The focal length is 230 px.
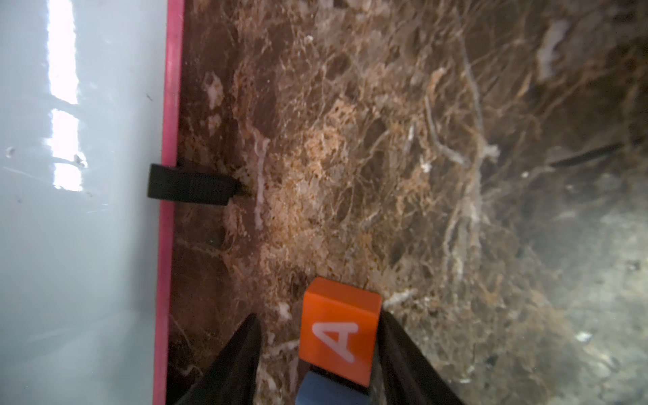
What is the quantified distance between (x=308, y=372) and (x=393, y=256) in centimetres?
7.0

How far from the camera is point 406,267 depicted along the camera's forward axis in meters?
0.091

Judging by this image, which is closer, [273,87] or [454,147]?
[454,147]

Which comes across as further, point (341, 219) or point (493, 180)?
point (341, 219)

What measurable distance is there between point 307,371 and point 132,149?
0.406 feet

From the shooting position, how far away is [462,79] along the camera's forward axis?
78 mm

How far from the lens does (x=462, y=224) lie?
82mm

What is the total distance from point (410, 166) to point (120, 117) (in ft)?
0.382

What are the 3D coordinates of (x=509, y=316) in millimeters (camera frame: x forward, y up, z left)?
(80, -40, -68)

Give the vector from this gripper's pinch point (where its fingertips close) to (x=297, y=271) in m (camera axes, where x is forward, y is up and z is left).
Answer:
(0.015, 0.017, 0.010)

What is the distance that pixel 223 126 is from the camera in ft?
0.381

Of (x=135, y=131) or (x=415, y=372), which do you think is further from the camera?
(x=135, y=131)

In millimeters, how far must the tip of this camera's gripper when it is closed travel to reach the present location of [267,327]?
40

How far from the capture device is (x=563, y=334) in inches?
2.97

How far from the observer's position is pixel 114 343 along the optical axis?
0.105m

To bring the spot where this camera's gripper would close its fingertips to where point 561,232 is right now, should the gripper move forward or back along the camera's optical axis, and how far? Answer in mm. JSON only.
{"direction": "back", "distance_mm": 23}

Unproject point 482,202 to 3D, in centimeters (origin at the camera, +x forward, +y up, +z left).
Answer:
(8.0, -0.2, -5.8)

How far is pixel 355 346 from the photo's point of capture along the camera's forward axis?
0.087 metres

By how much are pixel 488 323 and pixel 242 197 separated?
11.5 cm

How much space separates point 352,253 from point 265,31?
100mm

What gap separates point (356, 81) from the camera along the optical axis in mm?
90

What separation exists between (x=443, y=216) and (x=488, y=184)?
0.69 inches

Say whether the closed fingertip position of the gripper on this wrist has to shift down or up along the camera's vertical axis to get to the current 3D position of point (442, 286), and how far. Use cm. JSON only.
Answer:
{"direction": "up", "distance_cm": 1.8}

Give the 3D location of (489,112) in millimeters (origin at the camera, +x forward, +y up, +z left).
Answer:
(76, 26, -57)

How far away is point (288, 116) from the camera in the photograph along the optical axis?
0.103 m
